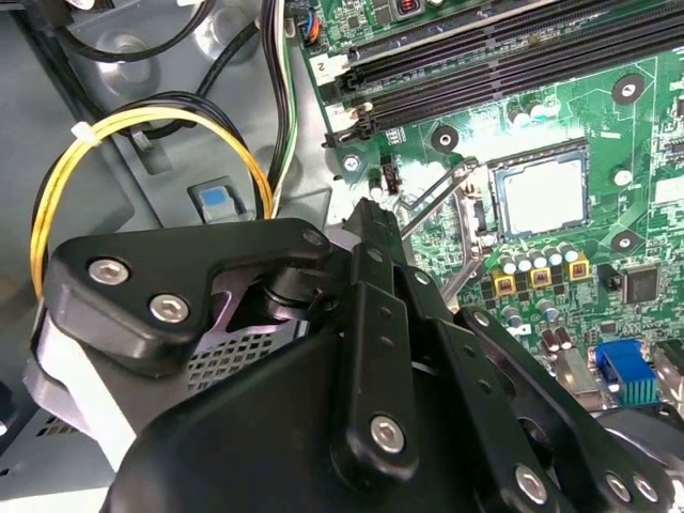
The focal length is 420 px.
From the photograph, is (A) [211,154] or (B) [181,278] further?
(A) [211,154]

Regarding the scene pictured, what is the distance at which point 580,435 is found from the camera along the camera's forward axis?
8.6cm

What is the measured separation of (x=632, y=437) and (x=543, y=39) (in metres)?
0.18

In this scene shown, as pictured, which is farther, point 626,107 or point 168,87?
point 168,87

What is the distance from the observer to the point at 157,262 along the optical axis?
83mm

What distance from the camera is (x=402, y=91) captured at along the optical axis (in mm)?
176

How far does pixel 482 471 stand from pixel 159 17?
0.672ft

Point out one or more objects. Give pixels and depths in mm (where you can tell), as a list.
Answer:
- cpu (542,193): 193 mm
- yellow cable (160,118)

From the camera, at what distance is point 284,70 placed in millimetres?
176

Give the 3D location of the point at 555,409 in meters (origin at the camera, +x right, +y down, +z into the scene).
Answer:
(0.048, 0.035, 0.093)

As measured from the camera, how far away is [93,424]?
0.231 ft

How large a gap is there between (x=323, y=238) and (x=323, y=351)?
43 millimetres

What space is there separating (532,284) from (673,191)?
0.244ft

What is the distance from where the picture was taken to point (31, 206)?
16.2 centimetres

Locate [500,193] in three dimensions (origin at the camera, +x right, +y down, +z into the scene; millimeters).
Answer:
(74, -28, 195)

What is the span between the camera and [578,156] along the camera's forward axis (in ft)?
0.61

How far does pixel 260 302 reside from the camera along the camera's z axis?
114mm

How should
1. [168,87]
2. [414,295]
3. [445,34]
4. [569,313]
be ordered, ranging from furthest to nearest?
1. [569,313]
2. [168,87]
3. [445,34]
4. [414,295]
